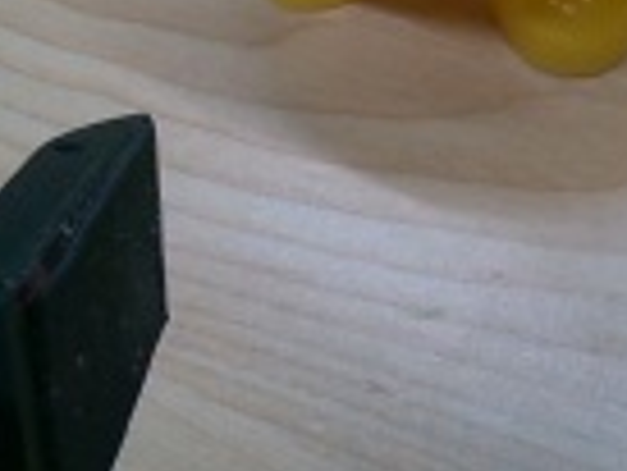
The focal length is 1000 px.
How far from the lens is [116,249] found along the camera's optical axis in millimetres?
88

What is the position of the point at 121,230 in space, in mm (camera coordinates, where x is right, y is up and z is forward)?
(-17, 1, 89)

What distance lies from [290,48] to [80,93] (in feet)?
0.154

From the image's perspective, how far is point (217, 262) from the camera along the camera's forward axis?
0.620 feet

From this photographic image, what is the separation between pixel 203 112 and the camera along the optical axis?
0.209m

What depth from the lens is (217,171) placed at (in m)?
0.200

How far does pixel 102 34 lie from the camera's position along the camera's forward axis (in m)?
0.228

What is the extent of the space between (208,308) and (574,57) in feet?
0.281

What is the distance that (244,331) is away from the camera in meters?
0.180

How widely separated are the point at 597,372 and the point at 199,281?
7.3cm

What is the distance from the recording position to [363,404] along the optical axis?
16.9cm

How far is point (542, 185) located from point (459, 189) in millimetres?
15

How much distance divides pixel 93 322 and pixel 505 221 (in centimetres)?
11.2

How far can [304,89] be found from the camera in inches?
8.17

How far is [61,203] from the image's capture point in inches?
3.26

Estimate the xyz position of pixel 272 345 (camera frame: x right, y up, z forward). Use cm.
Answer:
(-0.7, -1.9, 17.7)

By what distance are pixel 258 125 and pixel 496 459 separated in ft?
0.274

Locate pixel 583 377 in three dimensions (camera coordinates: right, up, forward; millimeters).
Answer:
(45, -23, 164)
